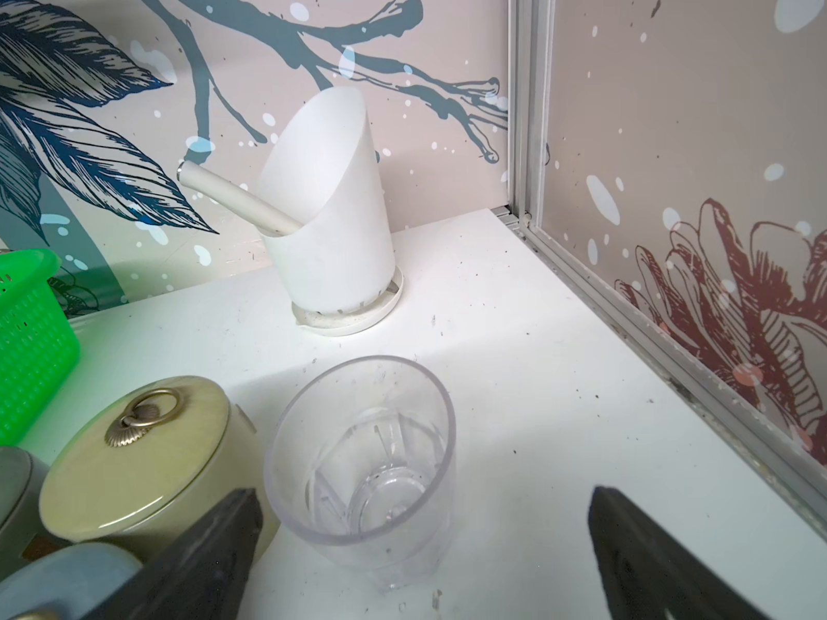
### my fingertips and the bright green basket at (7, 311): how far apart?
Approx. 0.385 meters

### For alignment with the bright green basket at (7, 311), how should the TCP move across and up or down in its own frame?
0.336 meters to the left; 0.041 meters down

